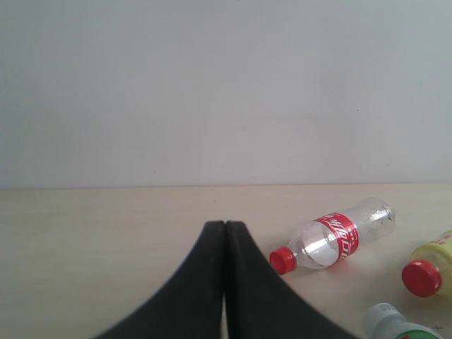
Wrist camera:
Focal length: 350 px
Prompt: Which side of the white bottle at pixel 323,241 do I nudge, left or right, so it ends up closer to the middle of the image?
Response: Right

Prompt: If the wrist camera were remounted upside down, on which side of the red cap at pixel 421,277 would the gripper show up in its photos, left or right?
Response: Right

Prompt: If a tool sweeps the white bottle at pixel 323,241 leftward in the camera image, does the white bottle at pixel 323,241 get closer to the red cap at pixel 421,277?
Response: No

